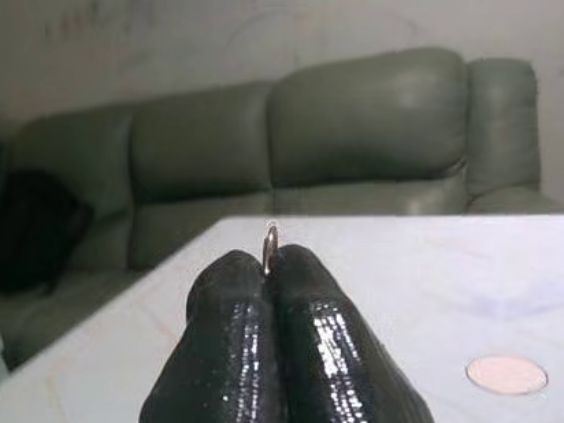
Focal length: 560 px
Estimate the distance between the camera and the spot at pixel (278, 308).
1) 36.0 centimeters
2) 16.8 centimeters
3) 7.8 centimeters
4) 77.5 centimeters
Answer:
3) 7.8 centimeters
Which sits closer to the camera, the spot at pixel (560, 318) or the spot at pixel (408, 292), in this frame?
1) the spot at pixel (408, 292)
2) the spot at pixel (560, 318)
Answer:
2) the spot at pixel (560, 318)
How far back from the lens is the spot at pixel (28, 408)?
1) 39.6 centimeters
2) 60.7 centimeters
3) 16.9 centimeters
4) 25.9 centimeters
Answer:
1) 39.6 centimeters
Please compute the straight-line distance between the spot at pixel (308, 321) and the spot at pixel (278, 308). (Unit: centimeters)
Answer:
0.7 centimeters.
Give me the range from the camera to the spot at pixel (308, 321).
1) 7.2 centimeters
2) 4.7 centimeters
Answer:
1) 7.2 centimeters
Let me know the depth of the spot at pixel (229, 349).
1) 13.6 centimeters
2) 6.6 centimeters
3) 28.2 centimeters
4) 58.3 centimeters
Answer:
2) 6.6 centimeters
Distance from the spot at pixel (375, 344) to the spot at pixel (408, 292)?
1) 222.1 centimeters
2) 478.2 centimeters
3) 47.9 centimeters
4) 103.2 centimeters
Answer:
3) 47.9 centimeters
What's the straight distance from the spot at pixel (560, 318) over to the spot at pixel (28, 408)?
1) 41.7 centimeters
2) 21.0 centimeters
Answer:
1) 41.7 centimeters
